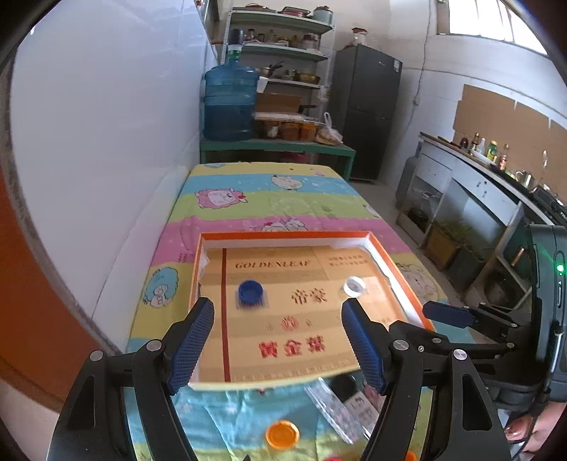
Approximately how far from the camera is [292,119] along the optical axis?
39.52 inches

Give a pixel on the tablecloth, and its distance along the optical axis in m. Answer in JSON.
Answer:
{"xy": [255, 202], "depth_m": 0.499}

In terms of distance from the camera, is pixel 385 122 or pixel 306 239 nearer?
pixel 306 239

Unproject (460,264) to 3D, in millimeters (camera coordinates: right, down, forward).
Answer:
(1111, 127, 1000)

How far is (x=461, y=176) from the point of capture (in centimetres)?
93.4

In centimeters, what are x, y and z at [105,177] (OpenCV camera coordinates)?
(-19.1, -7.1, 17.4)

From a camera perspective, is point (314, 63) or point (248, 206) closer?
point (248, 206)

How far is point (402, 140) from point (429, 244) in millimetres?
1343

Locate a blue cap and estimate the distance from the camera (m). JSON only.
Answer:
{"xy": [250, 291], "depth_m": 0.271}

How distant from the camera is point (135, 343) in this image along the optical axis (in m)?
0.200

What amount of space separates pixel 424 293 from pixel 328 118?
104.4 centimetres

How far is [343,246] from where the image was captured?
392 millimetres

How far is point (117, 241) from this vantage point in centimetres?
20.8

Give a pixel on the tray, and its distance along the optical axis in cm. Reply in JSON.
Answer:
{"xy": [342, 313], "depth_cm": 11.4}

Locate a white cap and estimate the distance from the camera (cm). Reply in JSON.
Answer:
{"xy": [354, 285], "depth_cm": 30.7}

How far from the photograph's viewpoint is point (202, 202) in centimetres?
47.6

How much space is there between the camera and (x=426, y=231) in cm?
127.1

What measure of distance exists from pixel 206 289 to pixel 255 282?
0.066m

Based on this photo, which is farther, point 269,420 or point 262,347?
point 262,347

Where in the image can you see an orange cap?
[282, 434]

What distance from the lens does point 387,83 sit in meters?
1.548

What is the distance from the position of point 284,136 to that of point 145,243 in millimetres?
972
